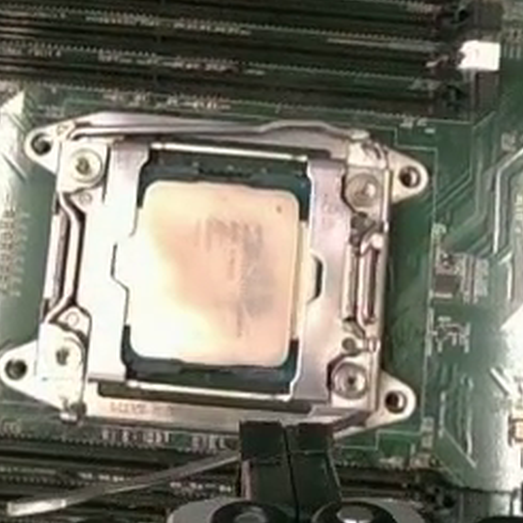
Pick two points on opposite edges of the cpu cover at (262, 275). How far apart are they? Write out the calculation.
Physical size ≈ 8.3 cm
Endpoints: (47, 263), (386, 283)
Size in pixels = √((386 − 47)² + (283 − 263)²) = 340 px
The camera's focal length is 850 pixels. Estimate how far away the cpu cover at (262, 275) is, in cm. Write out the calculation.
Distance from the camera = focal length × physical size ÷ size in pixels = 850 × 8.3 ÷ 340 = 20.8 cm
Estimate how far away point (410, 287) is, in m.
0.213
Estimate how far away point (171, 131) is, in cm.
21.3
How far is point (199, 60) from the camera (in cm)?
21.9
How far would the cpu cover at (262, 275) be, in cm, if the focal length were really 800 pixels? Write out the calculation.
Distance from the camera = focal length × physical size ÷ size in pixels = 800 × 8.3 ÷ 340 = 19.5 cm
